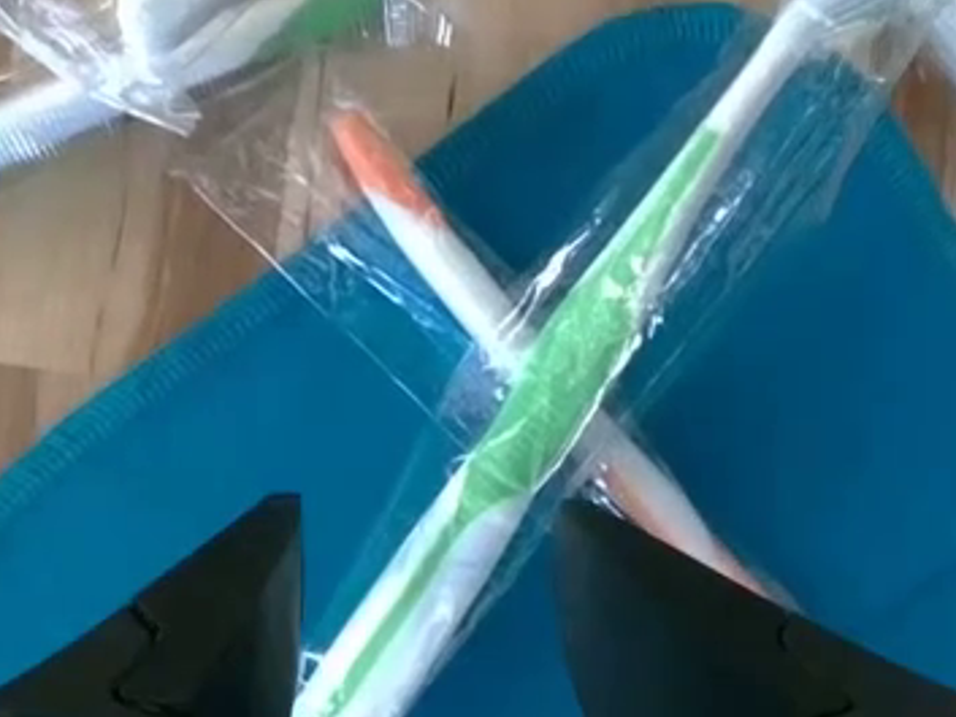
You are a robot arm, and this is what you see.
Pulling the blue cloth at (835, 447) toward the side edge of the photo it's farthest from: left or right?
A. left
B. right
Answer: A
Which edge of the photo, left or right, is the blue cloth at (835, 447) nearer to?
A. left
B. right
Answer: B
